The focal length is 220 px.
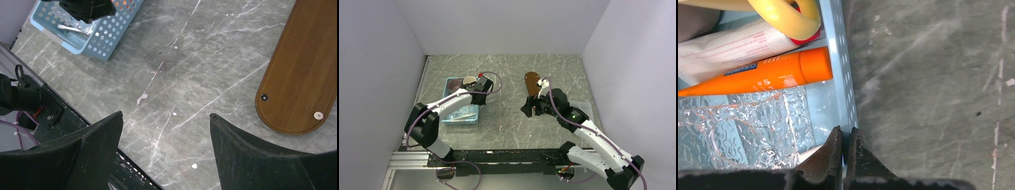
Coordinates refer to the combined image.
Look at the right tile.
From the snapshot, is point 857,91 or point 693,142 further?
point 693,142

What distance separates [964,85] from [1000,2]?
0.070 m

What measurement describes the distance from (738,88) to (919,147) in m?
0.180

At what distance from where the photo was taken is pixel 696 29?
0.653 ft

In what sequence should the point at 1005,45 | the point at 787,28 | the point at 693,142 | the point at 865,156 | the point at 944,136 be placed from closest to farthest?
the point at 865,156 < the point at 787,28 < the point at 1005,45 < the point at 944,136 < the point at 693,142

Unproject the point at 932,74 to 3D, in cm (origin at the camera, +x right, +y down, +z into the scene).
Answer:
(7.7, -1.8, 19.5)

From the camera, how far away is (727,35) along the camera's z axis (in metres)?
0.198

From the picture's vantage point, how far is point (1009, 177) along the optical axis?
0.205 metres

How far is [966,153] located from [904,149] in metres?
0.060

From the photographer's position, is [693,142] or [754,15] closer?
[754,15]

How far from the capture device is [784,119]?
0.226 metres

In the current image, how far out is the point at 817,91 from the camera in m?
0.212

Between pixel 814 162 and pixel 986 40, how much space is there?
0.173 metres

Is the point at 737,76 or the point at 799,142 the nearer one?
the point at 737,76

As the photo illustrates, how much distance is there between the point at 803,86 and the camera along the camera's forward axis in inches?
8.49

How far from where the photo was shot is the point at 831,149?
0.333ft

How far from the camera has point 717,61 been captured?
20.4cm

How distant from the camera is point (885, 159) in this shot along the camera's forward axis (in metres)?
0.228

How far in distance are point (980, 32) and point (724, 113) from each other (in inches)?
10.05

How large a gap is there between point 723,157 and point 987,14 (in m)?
0.289

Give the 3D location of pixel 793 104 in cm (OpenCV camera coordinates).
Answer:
(-5.2, 1.0, 22.2)

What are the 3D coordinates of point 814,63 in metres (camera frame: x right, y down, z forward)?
(-0.025, -0.025, 0.179)

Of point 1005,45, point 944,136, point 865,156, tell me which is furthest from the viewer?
point 944,136
